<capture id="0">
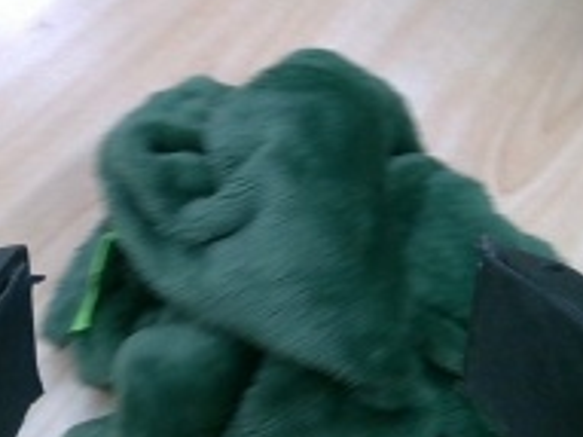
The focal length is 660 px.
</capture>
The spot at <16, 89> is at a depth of 28 centimeters.
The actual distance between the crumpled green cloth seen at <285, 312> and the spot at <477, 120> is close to 17 centimeters.
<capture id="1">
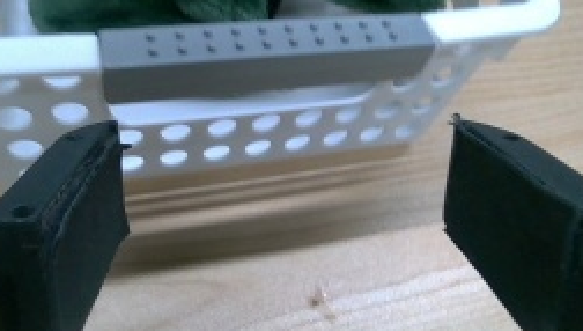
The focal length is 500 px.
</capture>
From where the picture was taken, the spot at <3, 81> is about 10 centimeters away.
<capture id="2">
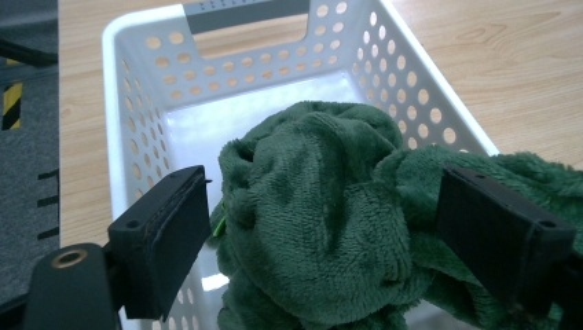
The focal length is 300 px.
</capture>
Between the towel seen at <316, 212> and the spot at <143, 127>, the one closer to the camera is the towel seen at <316, 212>.
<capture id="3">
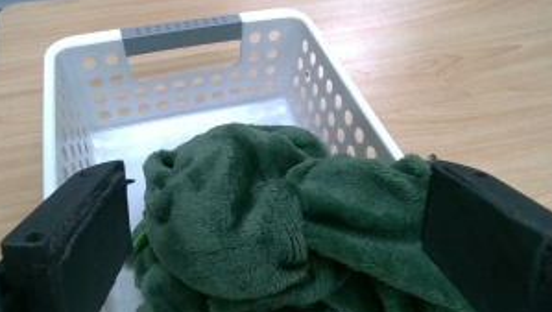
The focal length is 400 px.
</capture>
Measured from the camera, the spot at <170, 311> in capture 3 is 16 centimeters away.
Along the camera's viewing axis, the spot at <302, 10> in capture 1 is 23 centimeters out.
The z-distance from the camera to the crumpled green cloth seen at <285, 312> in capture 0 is 17 centimeters.
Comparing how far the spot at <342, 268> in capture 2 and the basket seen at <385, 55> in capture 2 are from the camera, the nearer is the spot at <342, 268> in capture 2.
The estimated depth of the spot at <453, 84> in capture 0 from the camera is 31 centimeters.
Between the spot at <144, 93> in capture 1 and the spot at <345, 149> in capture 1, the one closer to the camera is the spot at <144, 93> in capture 1.
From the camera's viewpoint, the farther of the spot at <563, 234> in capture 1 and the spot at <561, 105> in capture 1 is the spot at <561, 105> in capture 1.
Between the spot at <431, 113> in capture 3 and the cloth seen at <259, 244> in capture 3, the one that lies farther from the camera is the spot at <431, 113> in capture 3.
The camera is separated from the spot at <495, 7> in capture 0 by 34 centimeters.
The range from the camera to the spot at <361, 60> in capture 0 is 31 centimeters.
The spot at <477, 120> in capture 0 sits 30 centimeters from the camera.
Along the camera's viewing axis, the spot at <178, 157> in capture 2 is 21 centimeters out.
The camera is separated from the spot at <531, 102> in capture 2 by 26 centimeters.
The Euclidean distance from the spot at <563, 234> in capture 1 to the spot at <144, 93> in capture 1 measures 8 centimeters.
